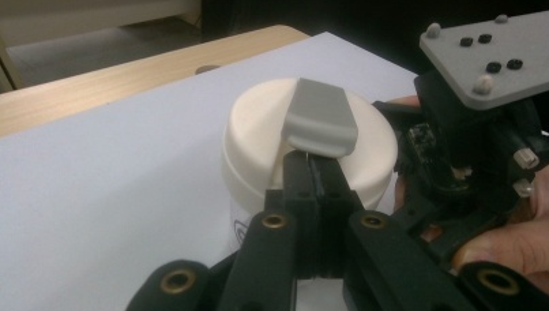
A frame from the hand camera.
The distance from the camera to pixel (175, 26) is 1998mm.
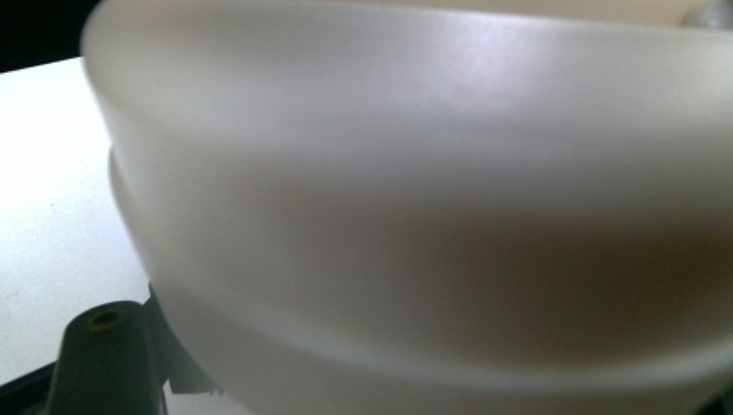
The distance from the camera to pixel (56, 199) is 195mm.
